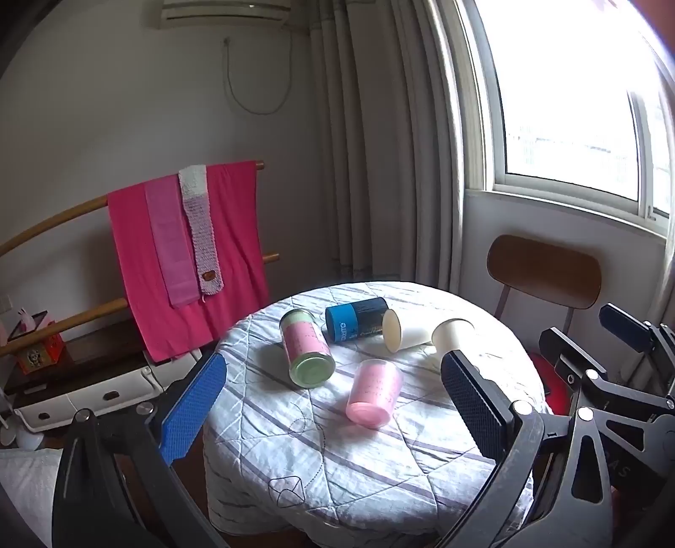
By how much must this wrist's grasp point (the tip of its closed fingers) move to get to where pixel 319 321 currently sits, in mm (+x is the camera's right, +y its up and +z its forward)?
(-24, -54, 386)

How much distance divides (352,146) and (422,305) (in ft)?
3.136

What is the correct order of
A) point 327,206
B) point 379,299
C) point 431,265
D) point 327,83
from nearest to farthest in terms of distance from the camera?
point 379,299 → point 431,265 → point 327,83 → point 327,206

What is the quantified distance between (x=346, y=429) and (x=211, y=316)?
999 millimetres

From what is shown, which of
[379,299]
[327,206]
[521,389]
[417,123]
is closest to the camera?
[521,389]

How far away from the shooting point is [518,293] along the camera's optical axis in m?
0.781

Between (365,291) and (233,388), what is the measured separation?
385 mm

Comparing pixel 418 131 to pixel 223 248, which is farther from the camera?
pixel 223 248

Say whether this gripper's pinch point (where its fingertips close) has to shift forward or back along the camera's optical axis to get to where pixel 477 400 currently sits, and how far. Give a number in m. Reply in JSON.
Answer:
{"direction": "back", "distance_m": 0.057}

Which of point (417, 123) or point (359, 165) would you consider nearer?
point (417, 123)

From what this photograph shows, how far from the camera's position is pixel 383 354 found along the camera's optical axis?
40.9cm

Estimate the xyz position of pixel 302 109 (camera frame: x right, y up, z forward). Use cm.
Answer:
(-18.4, 106.8, 139.6)

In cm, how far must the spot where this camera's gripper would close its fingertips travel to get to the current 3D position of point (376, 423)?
20.5

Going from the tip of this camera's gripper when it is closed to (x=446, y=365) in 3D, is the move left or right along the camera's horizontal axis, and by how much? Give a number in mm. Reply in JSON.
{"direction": "right", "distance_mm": 50}

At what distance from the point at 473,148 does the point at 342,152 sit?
2.251 feet

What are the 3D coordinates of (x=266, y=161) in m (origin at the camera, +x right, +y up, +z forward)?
(-0.377, 0.675, 1.365)

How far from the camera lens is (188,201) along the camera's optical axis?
3.119ft

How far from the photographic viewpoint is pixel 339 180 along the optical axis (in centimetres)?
132.6

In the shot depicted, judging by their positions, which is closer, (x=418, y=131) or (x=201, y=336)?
(x=418, y=131)

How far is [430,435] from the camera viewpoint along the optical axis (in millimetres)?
249

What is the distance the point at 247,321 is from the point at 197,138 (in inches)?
45.37

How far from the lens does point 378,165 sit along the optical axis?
1118 mm

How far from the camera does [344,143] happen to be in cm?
122.5

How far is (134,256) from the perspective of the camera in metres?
0.856

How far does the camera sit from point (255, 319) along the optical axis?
54.5 cm

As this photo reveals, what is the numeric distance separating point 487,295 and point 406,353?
0.734 metres

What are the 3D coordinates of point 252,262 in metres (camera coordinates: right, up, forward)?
(-0.372, 0.072, 1.177)
